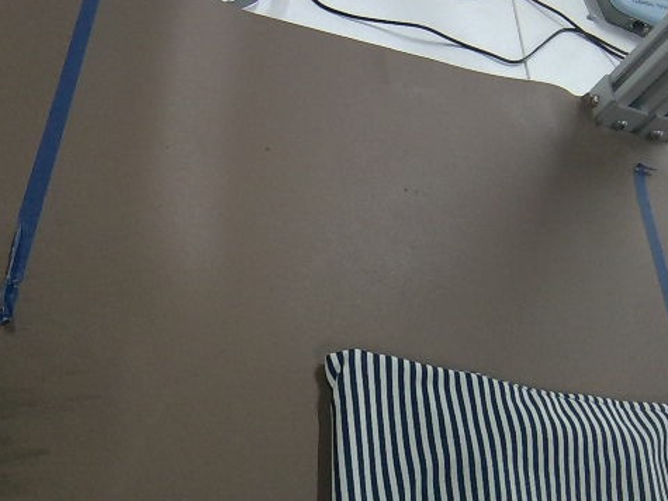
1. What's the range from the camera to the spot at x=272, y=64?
43.2 cm
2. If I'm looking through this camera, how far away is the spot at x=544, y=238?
43.5 cm
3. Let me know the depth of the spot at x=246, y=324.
33.4 cm
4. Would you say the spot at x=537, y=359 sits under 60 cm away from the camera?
Yes
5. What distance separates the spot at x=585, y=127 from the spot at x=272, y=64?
24.1 cm
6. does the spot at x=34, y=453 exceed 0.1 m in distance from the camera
Yes
